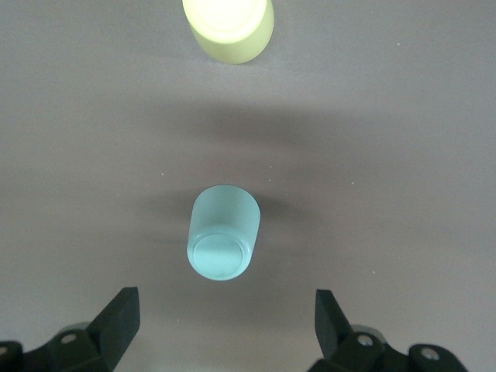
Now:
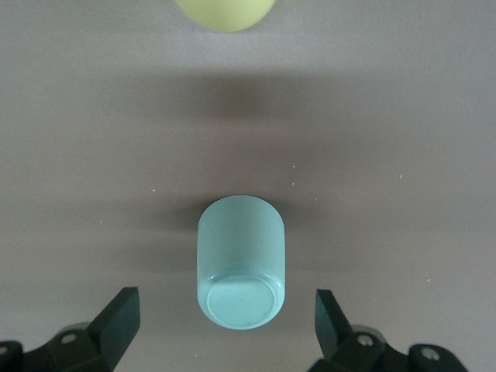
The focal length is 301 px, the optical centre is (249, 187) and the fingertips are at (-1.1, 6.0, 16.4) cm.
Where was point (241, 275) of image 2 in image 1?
[220, 235]
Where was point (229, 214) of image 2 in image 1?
[218, 195]
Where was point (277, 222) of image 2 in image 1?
[254, 205]
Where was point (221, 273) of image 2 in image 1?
[205, 232]
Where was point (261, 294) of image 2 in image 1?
[234, 252]
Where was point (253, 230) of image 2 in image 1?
[234, 208]
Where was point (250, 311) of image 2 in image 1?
[224, 264]
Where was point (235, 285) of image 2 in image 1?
[215, 243]
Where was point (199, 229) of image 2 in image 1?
[194, 204]
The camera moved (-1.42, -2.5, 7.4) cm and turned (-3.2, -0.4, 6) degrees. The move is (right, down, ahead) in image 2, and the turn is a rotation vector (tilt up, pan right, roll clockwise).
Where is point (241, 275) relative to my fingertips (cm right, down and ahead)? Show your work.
Same point in image 1: (220, 235)
Lens distortion: small
Corrected for the turn = (220, 235) rotated by (3.2, 0.4, -6) degrees = (227, 221)
Disparity in y = 221 − 275 = -54 px
Pixels from centre = 221 − 187 = 34 px
Depth = (focal length × move down − pixels from centre × move ahead) / disparity = (301 × (-2.5) − 34 × 7.4) / (-54) = (-752.5 − 251.6) / (-54) = -1004.1 / (-54) = 18.6 cm
Right of the camera = (x − centre x) × depth / focal length = (241 − 249) × 18.6 / 301 = -0.5 cm
Down from the camera = (y − centre y) × depth / focal length = (275 − 187) × 18.6 / 301 = 5.4 cm
From the fingertips = (right, down, depth) − fingertips = (-0.5, 5.4, 18.6) − (-1.1, 6.0, 16.4) = (0.6, -0.6, 2.2) cm
If I closed now, would that point be between the fingertips? no
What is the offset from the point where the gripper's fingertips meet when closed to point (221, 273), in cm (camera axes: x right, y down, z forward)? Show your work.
Same point in image 1: (205, 232)
Lens distortion: small
Corrected for the turn = (205, 232) rotated by (3.2, 0.4, -6) degrees = (211, 219)
Disparity in y = 219 − 273 = -54 px
Pixels from centre = 219 − 187 = 32 px
Depth = (focal length × move down − pixels from centre × move ahead) / disparity = (301 × (-2.5) − 32 × 7.4) / (-54) = (-752.5 − 236.8) / (-54) = -989.3 / (-54) = 18.3 cm
Right of the camera = (x − centre x) × depth / focal length = (221 − 249) × 18.3 / 301 = -1.7 cm
Down from the camera = (y − centre y) × depth / focal length = (273 − 187) × 18.3 / 301 = 5.2 cm
From the fingertips = (right, down, depth) − fingertips = (-1.7, 5.2, 18.3) − (-1.1, 6.0, 16.4) = (-0.6, -0.8, 1.9) cm
If I closed now, would that point be between the fingertips? no
